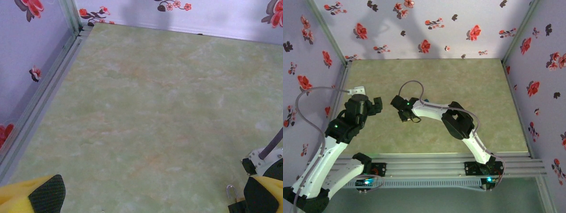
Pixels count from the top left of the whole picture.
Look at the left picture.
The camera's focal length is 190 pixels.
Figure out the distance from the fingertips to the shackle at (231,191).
30.5 cm.

